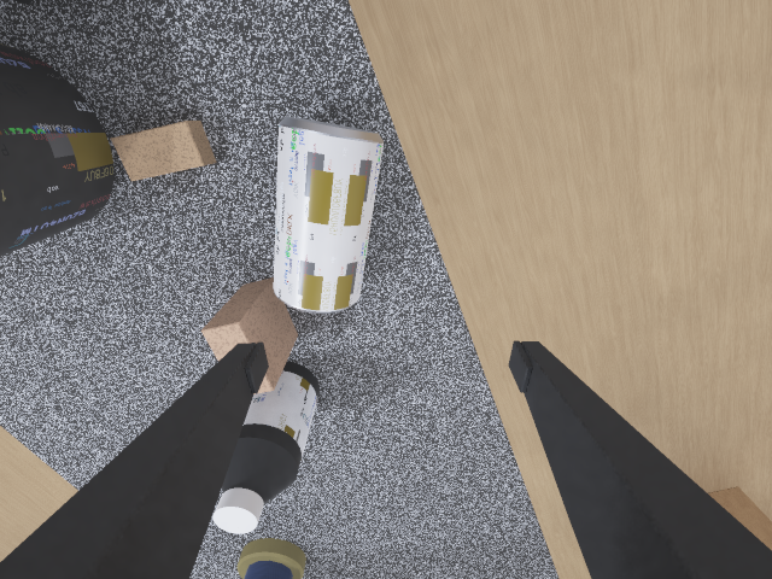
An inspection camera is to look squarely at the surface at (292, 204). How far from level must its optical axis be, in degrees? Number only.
60

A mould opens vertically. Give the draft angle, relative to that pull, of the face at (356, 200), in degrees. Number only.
47

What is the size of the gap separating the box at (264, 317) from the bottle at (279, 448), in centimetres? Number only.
2.4

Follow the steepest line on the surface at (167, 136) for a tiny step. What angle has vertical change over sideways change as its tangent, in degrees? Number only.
0

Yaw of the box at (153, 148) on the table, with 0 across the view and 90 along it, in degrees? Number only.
11

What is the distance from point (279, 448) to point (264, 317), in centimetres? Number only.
9.9

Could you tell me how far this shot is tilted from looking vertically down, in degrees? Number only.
25

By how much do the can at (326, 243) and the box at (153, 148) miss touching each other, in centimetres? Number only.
5.7

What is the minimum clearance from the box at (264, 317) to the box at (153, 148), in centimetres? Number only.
9.8

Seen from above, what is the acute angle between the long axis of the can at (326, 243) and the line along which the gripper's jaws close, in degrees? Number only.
80

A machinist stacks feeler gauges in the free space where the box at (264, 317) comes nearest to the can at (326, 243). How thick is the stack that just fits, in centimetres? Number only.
1.6

